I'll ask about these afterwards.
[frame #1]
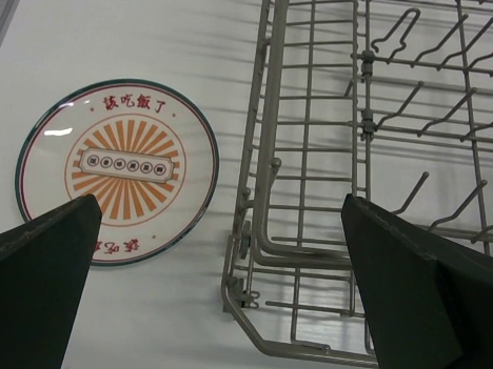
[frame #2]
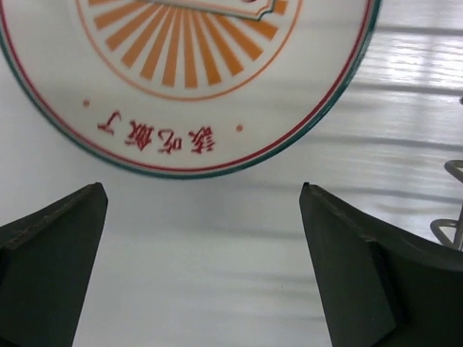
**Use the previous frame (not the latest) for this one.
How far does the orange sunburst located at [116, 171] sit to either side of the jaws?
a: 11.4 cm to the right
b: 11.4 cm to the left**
b

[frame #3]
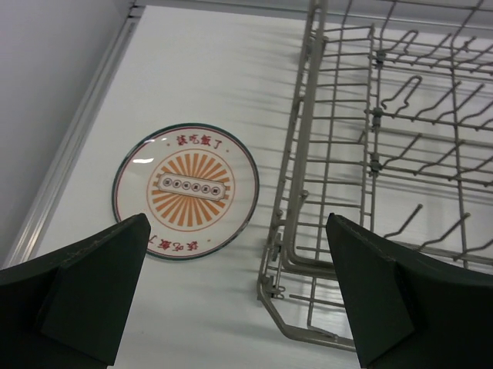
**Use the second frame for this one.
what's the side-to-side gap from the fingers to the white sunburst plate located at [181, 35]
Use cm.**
1.2 cm to the left

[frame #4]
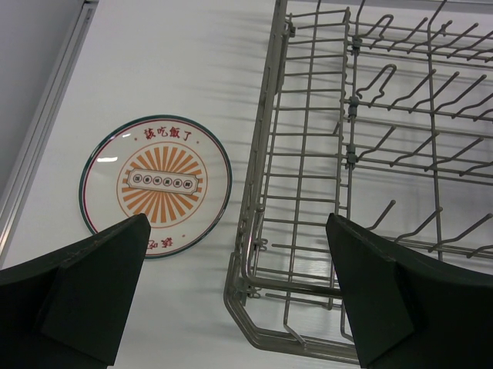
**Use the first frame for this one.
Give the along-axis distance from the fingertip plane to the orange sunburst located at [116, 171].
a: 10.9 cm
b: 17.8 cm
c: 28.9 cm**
b

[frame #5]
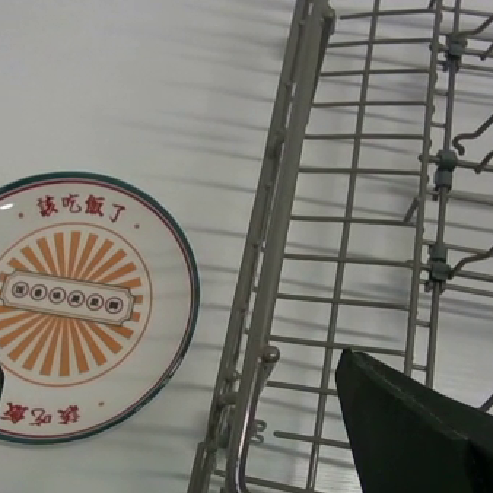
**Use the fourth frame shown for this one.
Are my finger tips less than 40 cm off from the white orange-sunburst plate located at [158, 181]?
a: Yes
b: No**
a

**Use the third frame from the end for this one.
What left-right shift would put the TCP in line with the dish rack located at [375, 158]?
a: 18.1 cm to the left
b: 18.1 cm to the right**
b

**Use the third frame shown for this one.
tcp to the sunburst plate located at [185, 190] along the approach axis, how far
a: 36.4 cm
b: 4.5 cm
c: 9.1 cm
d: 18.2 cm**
d

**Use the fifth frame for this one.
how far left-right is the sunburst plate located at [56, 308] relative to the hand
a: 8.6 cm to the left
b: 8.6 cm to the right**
a

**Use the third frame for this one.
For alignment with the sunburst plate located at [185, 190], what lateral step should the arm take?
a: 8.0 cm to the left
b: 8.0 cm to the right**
a

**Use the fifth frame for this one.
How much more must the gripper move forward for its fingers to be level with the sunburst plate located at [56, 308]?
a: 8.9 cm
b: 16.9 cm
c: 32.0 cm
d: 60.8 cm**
b

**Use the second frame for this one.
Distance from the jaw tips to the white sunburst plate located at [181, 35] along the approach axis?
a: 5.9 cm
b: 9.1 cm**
b

